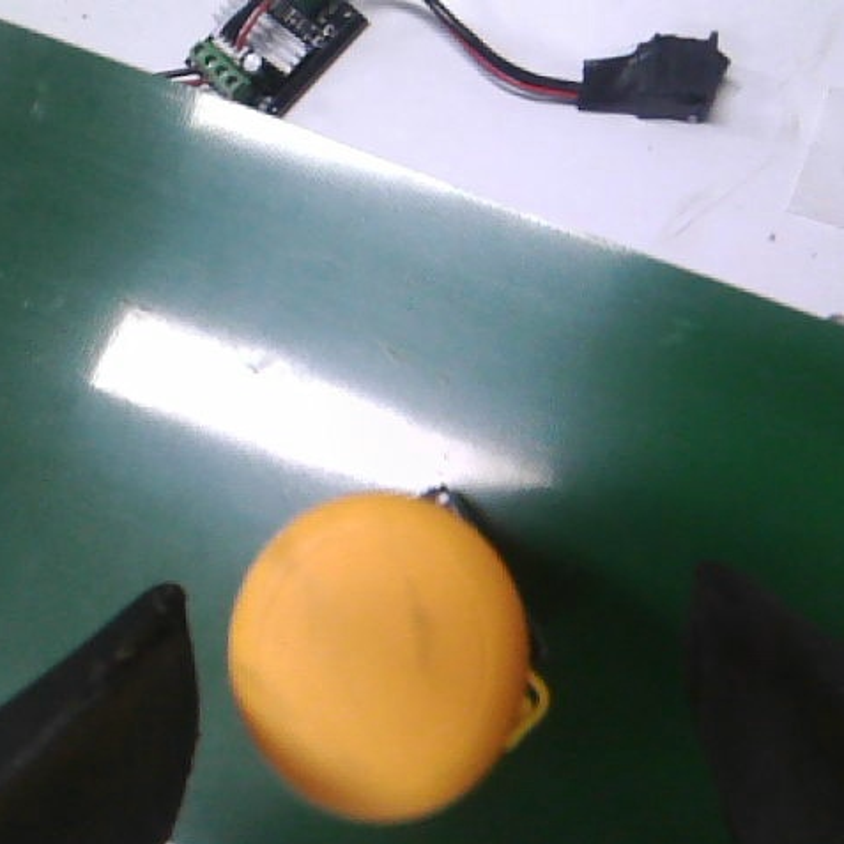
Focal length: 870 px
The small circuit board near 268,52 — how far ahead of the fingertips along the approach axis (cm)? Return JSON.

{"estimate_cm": 19.1}

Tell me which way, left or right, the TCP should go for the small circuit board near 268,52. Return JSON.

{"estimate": "left"}

